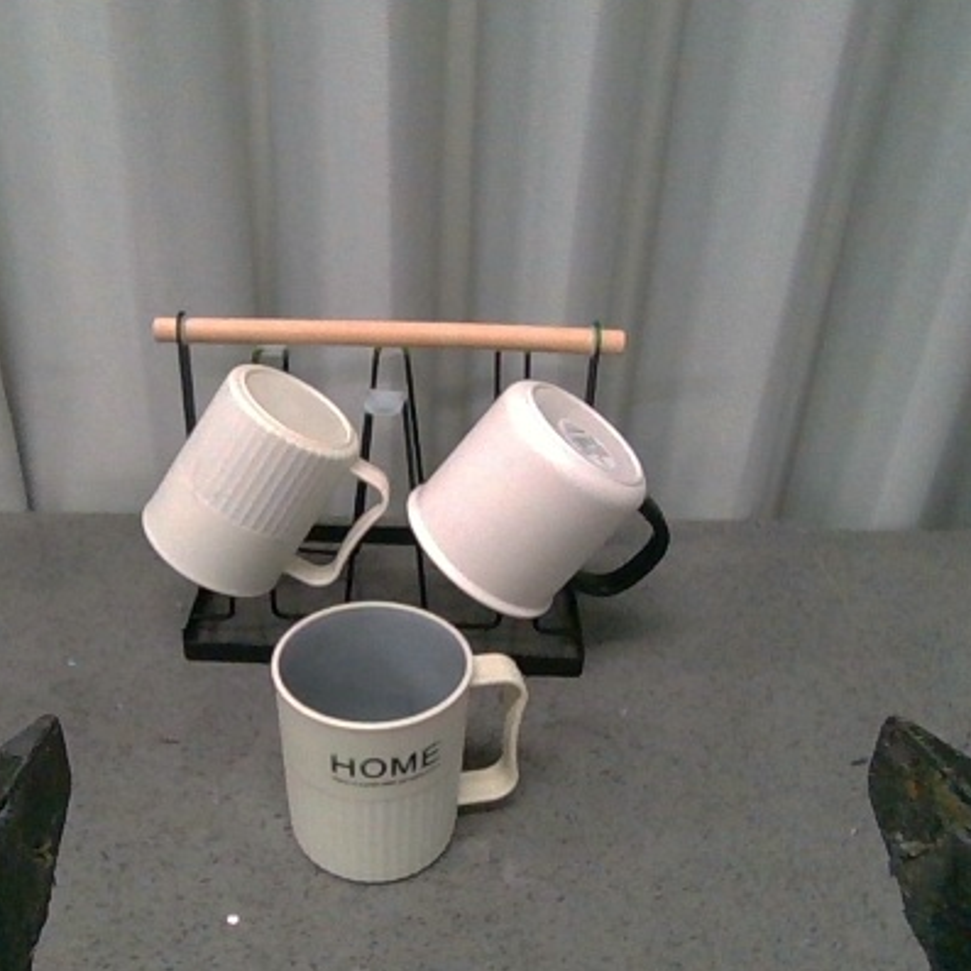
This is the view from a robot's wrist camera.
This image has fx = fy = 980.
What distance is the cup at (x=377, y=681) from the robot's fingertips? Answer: 36.3 centimeters.
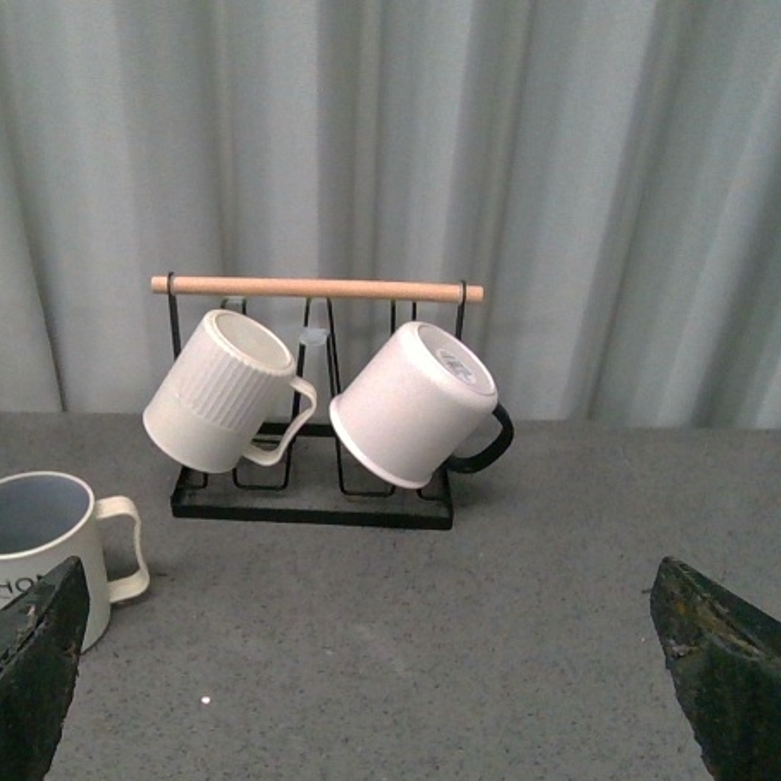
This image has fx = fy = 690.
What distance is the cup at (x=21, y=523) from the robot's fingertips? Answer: 39.2 centimeters.
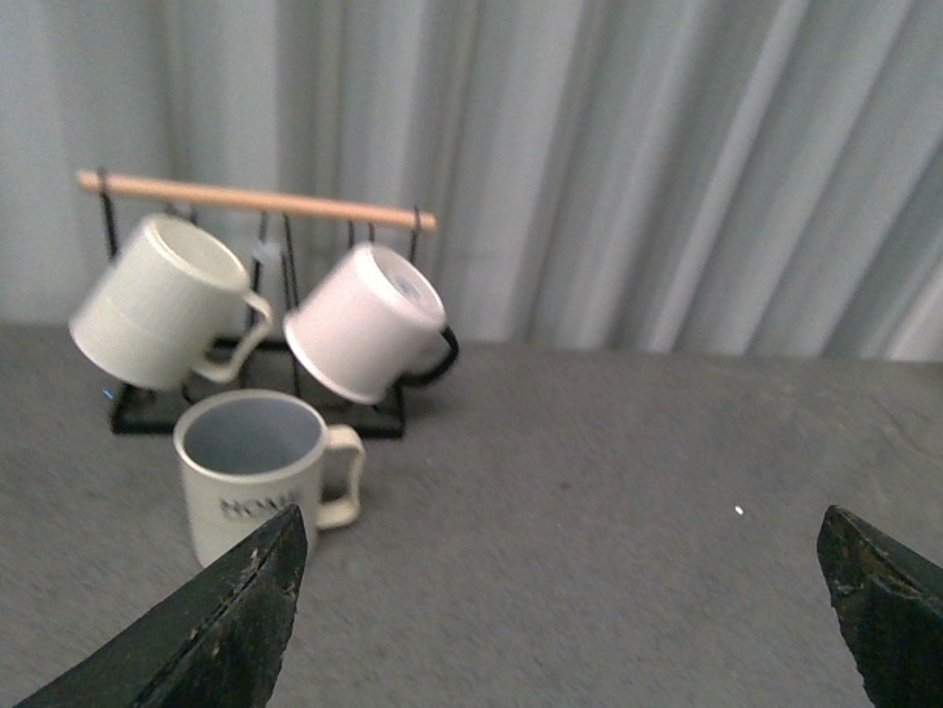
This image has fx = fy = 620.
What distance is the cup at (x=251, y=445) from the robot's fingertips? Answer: 36.0 centimeters.
